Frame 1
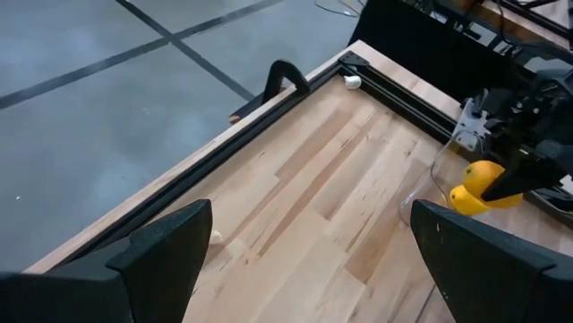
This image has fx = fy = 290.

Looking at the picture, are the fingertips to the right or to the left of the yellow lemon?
left
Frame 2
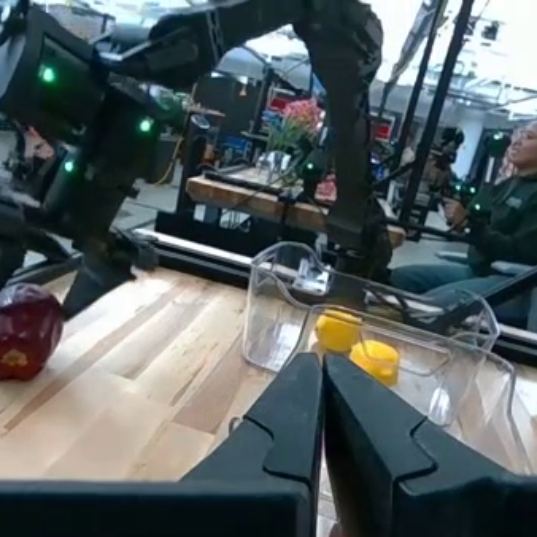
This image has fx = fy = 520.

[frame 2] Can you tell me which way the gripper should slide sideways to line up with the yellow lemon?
right
